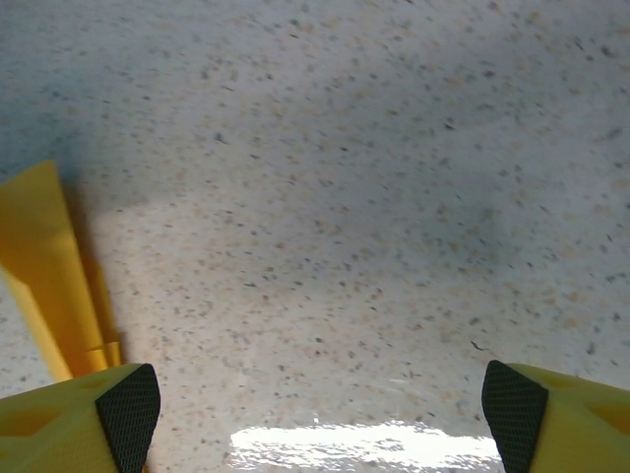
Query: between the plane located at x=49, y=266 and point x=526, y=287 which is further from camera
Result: The plane located at x=49, y=266 is deeper.
